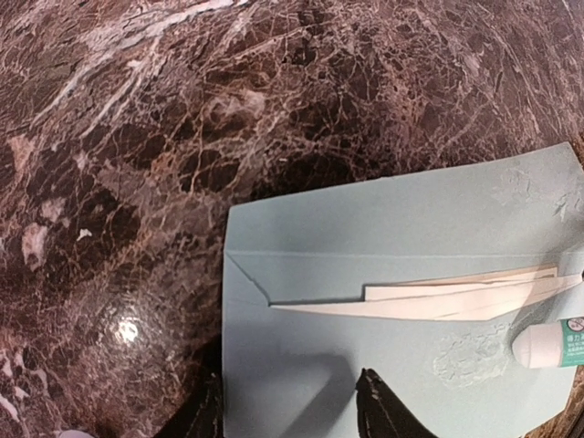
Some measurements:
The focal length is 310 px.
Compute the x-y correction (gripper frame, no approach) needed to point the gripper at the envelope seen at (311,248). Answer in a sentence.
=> The alignment correction needed for the envelope seen at (311,248) in the tool frame is 0.006 m right and 0.037 m up.
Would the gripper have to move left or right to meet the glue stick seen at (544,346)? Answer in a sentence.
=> Horizontally, the glue stick seen at (544,346) is offset from the gripper to the right.
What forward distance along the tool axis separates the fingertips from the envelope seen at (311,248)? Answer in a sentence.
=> Along where the gripper points, the separation between its tips and the envelope seen at (311,248) is 0.026 m.
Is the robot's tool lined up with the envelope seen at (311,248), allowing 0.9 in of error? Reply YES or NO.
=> NO
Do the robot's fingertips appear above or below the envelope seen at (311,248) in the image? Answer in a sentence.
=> In the image, the robot's fingertips are below the envelope seen at (311,248).
